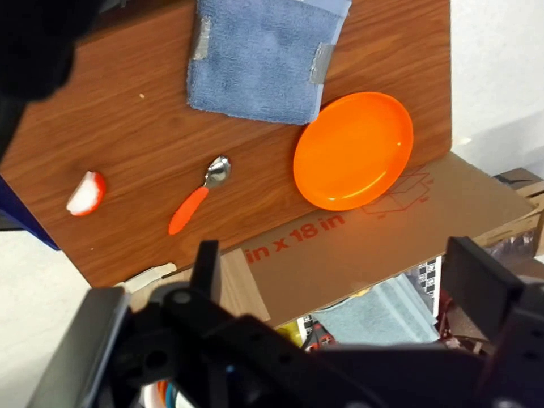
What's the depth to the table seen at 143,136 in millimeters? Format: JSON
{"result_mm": 500}
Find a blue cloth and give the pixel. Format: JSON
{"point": [263, 62]}
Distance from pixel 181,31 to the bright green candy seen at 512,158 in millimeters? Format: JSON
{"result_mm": null}
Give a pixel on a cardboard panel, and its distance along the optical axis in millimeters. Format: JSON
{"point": [381, 244], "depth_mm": 561}
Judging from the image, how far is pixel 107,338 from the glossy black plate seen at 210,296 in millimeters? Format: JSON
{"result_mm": null}
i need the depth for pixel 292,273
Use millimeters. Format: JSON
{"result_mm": 556}
